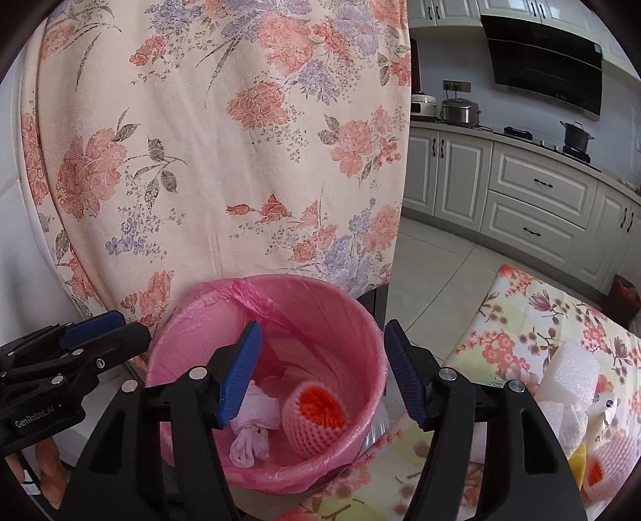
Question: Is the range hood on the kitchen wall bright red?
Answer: No, the range hood on the kitchen wall is black.

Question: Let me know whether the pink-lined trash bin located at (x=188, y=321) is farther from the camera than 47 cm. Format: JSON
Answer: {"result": false}

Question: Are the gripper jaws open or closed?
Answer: They are open.

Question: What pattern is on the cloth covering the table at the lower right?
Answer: It has a floral pattern with flowers and leaves on a pale background.

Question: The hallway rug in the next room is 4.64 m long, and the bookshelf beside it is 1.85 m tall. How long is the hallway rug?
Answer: The hallway rug is 4.64 m long.

